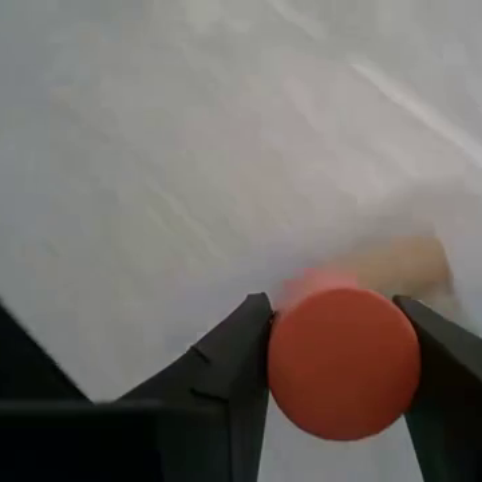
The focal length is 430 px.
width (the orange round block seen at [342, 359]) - 2.9 centimetres
